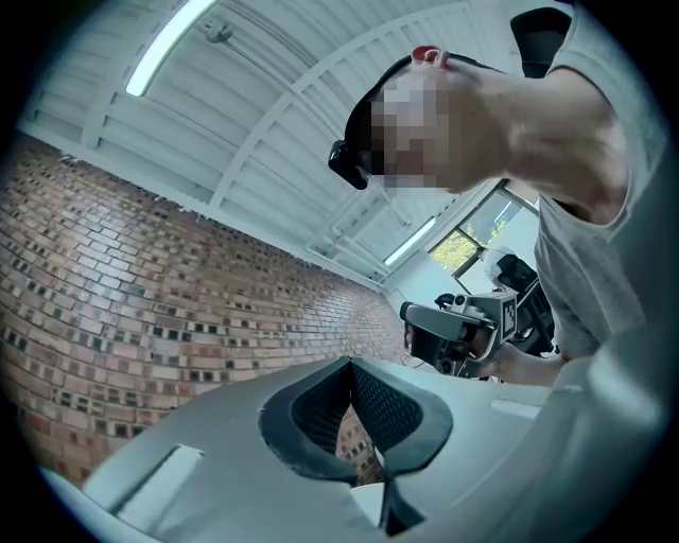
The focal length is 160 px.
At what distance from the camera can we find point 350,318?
1721 millimetres

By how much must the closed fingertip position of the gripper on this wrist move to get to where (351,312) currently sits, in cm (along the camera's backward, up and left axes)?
(-171.4, -42.1, -10.5)

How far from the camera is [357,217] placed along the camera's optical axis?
223.1 centimetres

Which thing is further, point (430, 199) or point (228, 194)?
point (430, 199)

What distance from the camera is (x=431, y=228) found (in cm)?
299.6

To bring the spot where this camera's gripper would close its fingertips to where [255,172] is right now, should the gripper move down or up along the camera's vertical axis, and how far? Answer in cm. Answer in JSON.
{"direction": "up", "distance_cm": 104.8}

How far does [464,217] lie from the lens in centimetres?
294.7

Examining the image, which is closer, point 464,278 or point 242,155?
point 242,155

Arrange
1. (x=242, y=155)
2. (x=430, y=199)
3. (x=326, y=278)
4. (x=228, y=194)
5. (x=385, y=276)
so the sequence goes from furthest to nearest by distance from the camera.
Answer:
(x=385, y=276) > (x=430, y=199) > (x=326, y=278) > (x=228, y=194) > (x=242, y=155)

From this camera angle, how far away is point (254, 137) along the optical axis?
1.075m

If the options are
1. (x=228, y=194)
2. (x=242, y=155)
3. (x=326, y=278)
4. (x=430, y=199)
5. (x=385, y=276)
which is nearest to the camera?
(x=242, y=155)

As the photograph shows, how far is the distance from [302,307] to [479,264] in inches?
128.09

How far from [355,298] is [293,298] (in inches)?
42.64

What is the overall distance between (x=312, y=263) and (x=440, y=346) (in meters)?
1.869

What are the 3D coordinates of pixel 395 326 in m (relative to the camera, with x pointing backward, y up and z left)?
(-2.553, -0.922, -0.897)

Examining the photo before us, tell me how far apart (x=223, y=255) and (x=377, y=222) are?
6.711ft

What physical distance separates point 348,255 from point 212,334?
2029 millimetres

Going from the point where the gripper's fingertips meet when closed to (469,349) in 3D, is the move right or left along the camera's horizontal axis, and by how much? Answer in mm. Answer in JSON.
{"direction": "right", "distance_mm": 165}

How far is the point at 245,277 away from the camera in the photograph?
1048 mm

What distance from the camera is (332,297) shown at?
176.0 centimetres

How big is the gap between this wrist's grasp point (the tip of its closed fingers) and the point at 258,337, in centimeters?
92.0

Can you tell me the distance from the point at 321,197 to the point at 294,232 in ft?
1.904

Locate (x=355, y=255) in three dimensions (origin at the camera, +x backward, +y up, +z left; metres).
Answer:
(-2.443, 0.256, -0.215)

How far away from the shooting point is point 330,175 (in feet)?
5.460

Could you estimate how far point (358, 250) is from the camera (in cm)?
241.0

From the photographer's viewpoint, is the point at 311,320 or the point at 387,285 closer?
the point at 311,320

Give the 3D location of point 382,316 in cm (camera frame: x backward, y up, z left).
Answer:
(-243.2, -71.0, -63.7)
